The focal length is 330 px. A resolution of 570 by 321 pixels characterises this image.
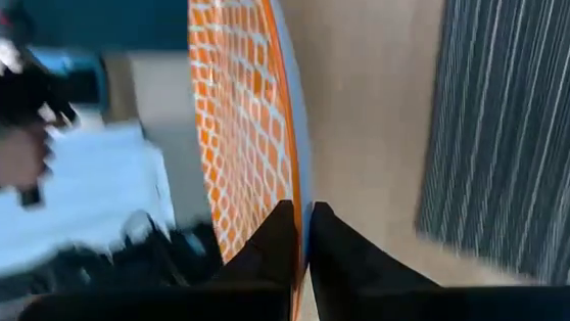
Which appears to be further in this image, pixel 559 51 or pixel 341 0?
pixel 341 0

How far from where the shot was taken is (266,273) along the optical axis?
6.2cm

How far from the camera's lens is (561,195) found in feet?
0.396

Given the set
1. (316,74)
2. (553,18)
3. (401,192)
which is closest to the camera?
(553,18)

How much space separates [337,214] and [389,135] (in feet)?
0.209

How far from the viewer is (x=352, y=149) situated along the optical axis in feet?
0.633

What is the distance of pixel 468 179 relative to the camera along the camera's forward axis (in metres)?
0.145

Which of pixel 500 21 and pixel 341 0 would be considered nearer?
pixel 500 21

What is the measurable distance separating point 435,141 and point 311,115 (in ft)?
0.275

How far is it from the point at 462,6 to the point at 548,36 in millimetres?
32

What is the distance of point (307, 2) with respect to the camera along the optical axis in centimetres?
19.9

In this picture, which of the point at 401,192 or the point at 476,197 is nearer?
the point at 476,197

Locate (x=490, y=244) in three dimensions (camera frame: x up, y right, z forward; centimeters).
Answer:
(-3.5, 8.6, 14.2)

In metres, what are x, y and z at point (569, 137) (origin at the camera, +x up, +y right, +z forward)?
(0.008, 0.096, 0.116)

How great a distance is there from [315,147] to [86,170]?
1005 mm

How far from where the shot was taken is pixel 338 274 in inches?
2.63

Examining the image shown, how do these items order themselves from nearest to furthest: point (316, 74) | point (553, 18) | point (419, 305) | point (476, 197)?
point (419, 305) → point (553, 18) → point (476, 197) → point (316, 74)

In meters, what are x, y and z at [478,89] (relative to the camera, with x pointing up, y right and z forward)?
(0.028, 0.077, 0.135)

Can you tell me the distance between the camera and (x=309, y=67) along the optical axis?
20.8 cm

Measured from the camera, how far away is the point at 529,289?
0.037 meters

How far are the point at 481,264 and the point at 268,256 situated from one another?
12.1 cm

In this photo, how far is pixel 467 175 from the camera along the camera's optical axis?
0.145 metres

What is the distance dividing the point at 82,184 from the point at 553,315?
117.0 centimetres
